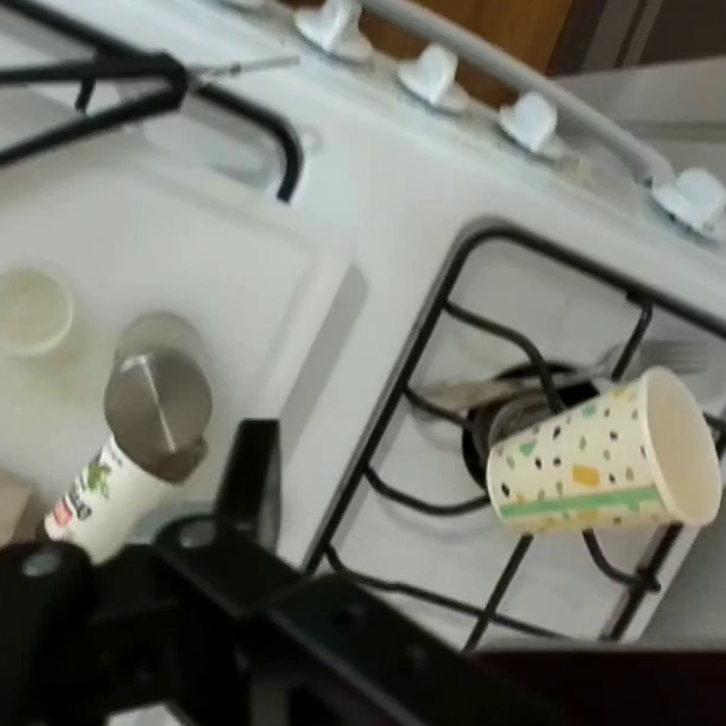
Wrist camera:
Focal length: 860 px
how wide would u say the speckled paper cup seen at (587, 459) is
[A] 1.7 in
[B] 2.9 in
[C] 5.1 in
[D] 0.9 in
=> B
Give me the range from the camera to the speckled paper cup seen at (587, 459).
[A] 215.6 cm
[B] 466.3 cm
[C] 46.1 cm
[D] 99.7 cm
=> C
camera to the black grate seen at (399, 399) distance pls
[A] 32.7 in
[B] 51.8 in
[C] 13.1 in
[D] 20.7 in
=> D
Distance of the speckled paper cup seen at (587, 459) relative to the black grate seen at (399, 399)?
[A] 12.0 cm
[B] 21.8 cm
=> A
